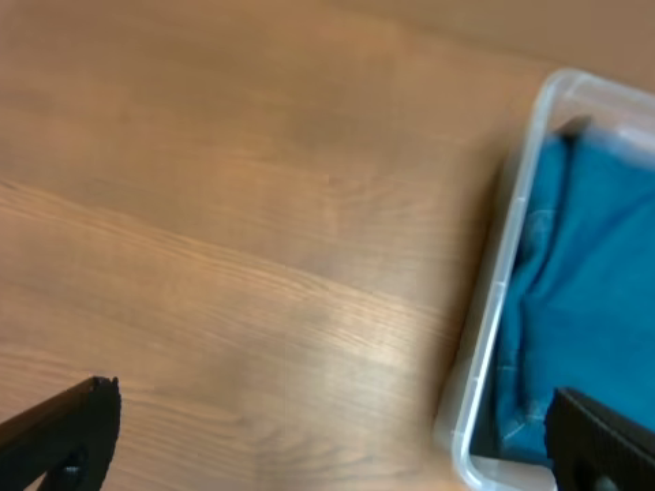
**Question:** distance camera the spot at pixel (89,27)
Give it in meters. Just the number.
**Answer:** 0.567

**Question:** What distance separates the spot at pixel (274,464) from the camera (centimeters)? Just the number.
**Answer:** 43.2

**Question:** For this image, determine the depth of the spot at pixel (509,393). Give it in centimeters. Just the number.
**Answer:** 36.3

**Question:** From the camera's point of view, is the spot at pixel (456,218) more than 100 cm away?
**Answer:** nope

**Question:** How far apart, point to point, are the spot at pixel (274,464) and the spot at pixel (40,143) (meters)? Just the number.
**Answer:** 0.446

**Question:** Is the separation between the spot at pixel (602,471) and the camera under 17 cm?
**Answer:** yep

